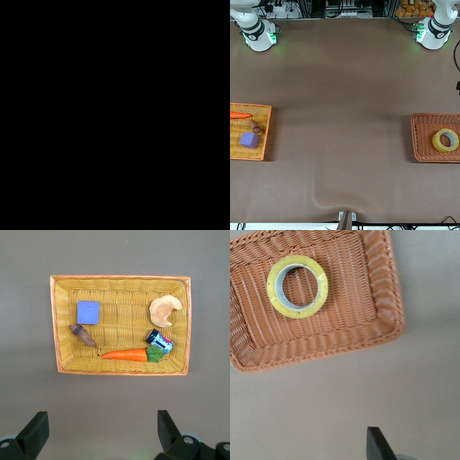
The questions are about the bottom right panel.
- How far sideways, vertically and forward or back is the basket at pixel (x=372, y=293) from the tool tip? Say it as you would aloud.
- Right: five inches; up: six inches; forward: twelve inches
